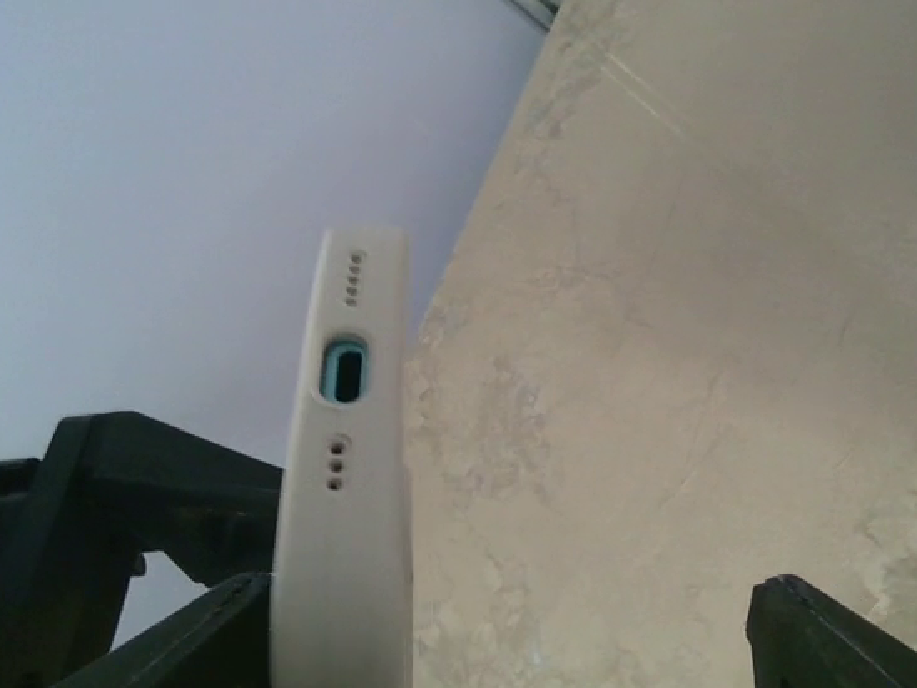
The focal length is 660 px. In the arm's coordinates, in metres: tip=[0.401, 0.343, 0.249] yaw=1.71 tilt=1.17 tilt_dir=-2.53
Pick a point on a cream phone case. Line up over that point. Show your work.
Cream phone case: at (343, 545)
Where the gripper would land: (517, 611)
Error right in the picture ≈ 0.006 m (measured parallel to the ground, though from here the point appears left of the landing spot)
Error up in the picture ≈ 0.003 m
Picture right, in the arm's axes = (cos(yaw), sin(yaw)) = (cos(1.71), sin(1.71)) = (-0.139, 0.990)
Picture up, in the arm's axes = (-sin(yaw), cos(yaw)) = (-0.990, -0.139)
Move = error right × picture right + error up × picture up = 0.006 × (-0.139, 0.990) + 0.003 × (-0.990, -0.139) = (-0.004, 0.006) m
Goal = tip + move = (0.401, 0.343) + (-0.004, 0.006) = (0.397, 0.349) m
Distance to move = √((-0.004)² + 0.006²) = 0.007 m
Lined up already (within 0.02 m)? 0.007 < 0.02, so yes
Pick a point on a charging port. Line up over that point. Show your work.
Charging port: at (343, 374)
Where the gripper would land: (517, 611)
Error right in the picture ≈ 0.005 m (measured parallel to the ground, though from here the point appears left of the landing spot)
Error up in the picture ≈ 0.024 m
Picture right, in the arm's axes = (cos(yaw), sin(yaw)) = (cos(1.71), sin(1.71)) = (-0.139, 0.990)
Picture up, in the arm's axes = (-sin(yaw), cos(yaw)) = (-0.990, -0.139)
Move = error right × picture right + error up × picture up = 0.005 × (-0.139, 0.990) + 0.024 × (-0.990, -0.139) = (-0.024, 0.002) m
Goal = tip + move = (0.401, 0.343) + (-0.024, 0.002) = (0.377, 0.345) m
Distance to move = √((-0.024)² + 0.002²) = 0.024 m
Lined up already (within 0.02 m)? 0.024 ≥ 0.02, so no
